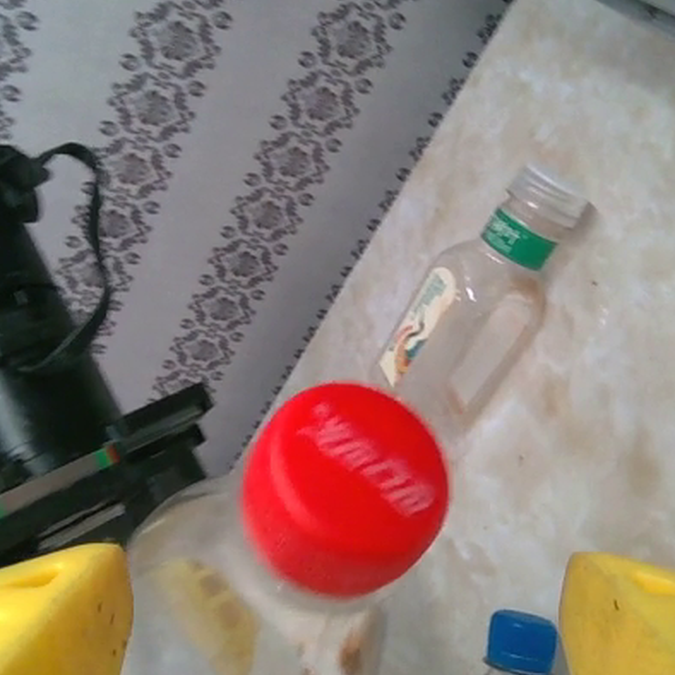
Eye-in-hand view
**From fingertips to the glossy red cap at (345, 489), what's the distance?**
1.4 cm

